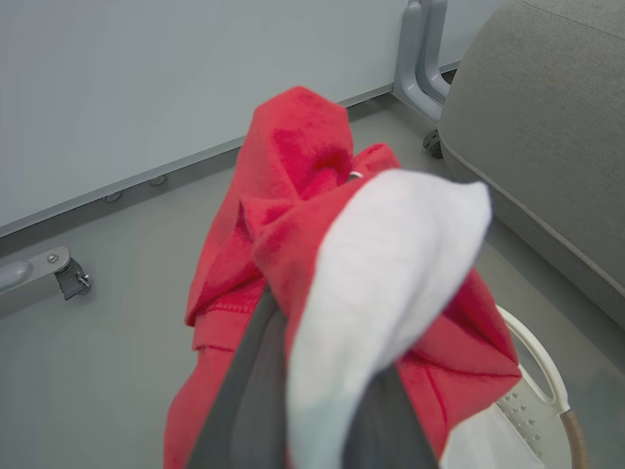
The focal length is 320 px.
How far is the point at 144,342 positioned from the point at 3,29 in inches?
17.26

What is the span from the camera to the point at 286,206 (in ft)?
0.287

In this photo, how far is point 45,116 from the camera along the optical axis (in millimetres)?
421

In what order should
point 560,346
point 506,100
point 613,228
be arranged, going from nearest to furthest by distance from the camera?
point 613,228 → point 506,100 → point 560,346

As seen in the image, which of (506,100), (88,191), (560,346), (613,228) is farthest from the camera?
(88,191)

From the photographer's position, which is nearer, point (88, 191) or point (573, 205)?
point (573, 205)

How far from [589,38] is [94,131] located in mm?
640

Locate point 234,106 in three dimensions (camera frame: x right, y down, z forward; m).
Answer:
(-0.138, -0.229, 0.555)

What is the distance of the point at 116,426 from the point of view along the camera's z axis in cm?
40.3

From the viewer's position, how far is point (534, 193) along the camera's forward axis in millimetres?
410

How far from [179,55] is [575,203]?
0.561m

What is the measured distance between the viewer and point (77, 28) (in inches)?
14.59

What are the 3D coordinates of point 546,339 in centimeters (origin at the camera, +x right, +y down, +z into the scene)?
(33.0, 14.8, 45.0)

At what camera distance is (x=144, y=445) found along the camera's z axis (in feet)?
1.284

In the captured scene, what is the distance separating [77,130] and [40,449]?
441mm

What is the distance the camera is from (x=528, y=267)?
0.514 meters

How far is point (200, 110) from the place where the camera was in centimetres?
52.9

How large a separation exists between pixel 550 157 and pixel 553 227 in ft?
0.311

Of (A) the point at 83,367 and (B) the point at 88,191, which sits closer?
(A) the point at 83,367

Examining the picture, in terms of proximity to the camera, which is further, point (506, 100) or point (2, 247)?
point (2, 247)

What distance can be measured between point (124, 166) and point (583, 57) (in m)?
0.645

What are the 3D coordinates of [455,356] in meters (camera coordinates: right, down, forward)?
(0.048, 0.041, 0.107)

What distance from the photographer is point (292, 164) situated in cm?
9.8
